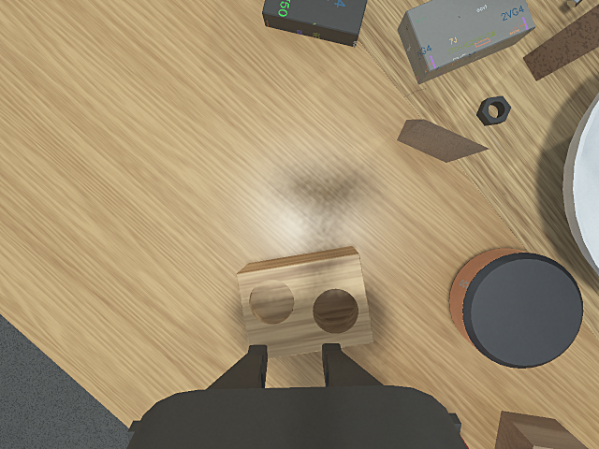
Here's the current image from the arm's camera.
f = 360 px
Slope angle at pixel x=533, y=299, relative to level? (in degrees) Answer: 0 degrees
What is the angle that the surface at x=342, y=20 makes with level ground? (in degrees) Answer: 0 degrees
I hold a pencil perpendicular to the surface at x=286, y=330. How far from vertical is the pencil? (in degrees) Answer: 0 degrees
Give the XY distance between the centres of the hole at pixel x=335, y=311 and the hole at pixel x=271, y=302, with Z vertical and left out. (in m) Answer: 0.04 m
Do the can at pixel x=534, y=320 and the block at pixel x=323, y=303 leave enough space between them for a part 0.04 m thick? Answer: yes
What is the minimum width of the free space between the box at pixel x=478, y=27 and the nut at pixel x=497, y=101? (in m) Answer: 0.03 m
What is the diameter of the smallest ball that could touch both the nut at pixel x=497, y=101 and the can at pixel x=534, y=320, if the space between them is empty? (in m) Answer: 0.10 m
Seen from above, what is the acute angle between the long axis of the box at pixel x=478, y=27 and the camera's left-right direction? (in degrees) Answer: 22 degrees
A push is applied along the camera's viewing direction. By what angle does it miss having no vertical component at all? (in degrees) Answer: 86 degrees
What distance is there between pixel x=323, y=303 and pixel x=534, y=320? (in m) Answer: 0.15 m
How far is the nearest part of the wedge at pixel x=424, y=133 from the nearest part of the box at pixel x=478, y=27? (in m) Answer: 0.03 m
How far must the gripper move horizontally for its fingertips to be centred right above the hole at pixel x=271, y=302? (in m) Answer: 0.02 m
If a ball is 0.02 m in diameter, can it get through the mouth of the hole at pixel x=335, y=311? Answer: yes
